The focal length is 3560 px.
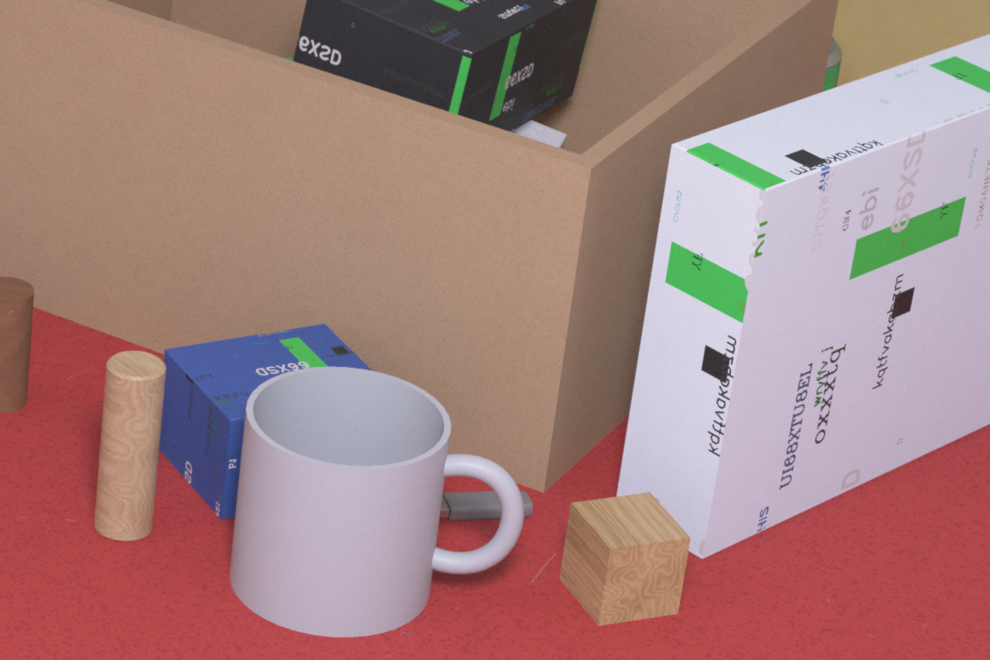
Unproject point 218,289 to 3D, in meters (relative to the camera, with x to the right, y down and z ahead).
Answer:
(-0.134, -0.020, 1.722)

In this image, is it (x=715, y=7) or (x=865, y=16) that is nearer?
(x=715, y=7)

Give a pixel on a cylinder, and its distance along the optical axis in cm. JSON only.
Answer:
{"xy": [129, 445], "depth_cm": 157.0}

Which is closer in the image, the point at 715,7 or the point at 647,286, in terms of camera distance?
the point at 647,286

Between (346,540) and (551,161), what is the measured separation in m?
0.206

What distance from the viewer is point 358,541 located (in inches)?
60.04

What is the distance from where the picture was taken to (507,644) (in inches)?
61.35

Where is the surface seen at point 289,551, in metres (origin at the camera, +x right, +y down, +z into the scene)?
(-0.088, 0.095, 1.531)

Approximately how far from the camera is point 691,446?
1.626m

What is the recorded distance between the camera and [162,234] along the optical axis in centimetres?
172.5

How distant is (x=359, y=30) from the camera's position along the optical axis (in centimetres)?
176.7

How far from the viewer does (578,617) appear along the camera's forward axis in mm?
1584

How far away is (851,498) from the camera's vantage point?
170.7cm

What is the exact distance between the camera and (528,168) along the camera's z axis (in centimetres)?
161.4

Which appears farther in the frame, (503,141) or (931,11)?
(931,11)

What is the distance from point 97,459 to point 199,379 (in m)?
0.070

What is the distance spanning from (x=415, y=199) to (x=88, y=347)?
204 mm

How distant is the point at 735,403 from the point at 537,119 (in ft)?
1.255
